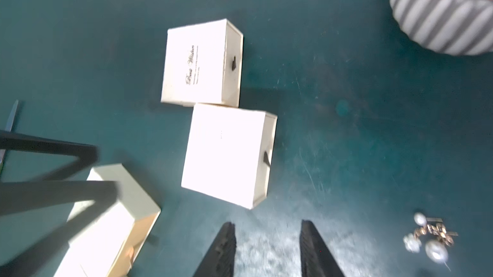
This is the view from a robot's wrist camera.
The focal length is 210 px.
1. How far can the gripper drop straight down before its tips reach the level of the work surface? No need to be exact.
approx. 0.12m
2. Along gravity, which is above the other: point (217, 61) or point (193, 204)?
point (217, 61)
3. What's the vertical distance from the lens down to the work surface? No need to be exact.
approx. 0.22m
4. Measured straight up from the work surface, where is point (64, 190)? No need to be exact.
approx. 0.13m
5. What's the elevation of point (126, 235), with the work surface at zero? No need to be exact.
approx. 0.04m
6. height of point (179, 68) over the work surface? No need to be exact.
approx. 0.04m
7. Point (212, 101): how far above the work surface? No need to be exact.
approx. 0.04m
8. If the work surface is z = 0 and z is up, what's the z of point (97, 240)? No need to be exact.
approx. 0.04m
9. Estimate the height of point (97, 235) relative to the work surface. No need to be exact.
approx. 0.04m
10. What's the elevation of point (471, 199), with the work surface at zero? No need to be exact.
approx. 0.00m
